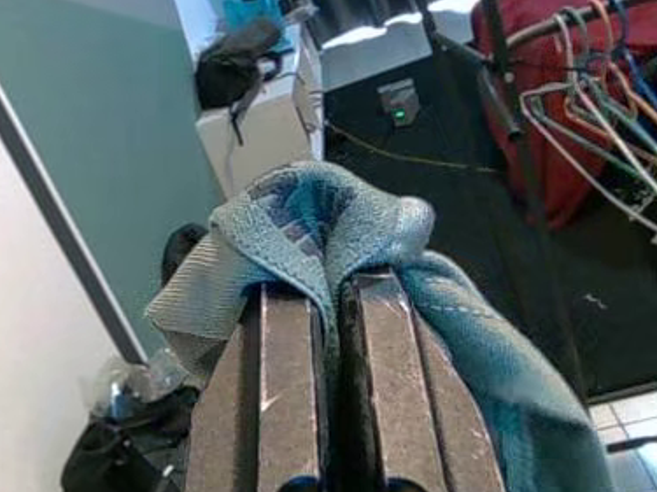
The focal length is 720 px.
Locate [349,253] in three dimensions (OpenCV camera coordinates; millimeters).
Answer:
(3, 1, 100)

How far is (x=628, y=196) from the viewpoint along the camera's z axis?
88.7cm

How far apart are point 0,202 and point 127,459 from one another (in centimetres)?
46.8

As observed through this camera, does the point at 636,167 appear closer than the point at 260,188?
No

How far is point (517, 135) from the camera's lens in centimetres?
69.3

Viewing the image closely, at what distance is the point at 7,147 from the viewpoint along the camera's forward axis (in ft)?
3.871

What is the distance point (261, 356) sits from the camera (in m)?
0.081

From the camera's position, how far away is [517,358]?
9.6cm

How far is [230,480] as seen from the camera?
7.0 cm

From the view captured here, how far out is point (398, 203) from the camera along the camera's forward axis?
0.357ft

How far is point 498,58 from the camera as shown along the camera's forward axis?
2.515ft

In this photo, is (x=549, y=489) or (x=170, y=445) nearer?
(x=549, y=489)

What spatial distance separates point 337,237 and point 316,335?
0.021 meters

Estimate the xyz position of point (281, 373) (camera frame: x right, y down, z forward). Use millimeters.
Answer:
(-5, 14, 79)

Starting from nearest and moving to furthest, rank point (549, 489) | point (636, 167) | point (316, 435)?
point (316, 435) < point (549, 489) < point (636, 167)

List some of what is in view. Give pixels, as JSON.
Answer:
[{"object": "wire hangers", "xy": [622, 118]}]

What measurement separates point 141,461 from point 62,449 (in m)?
0.191

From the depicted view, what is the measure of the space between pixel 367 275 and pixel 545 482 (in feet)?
0.116
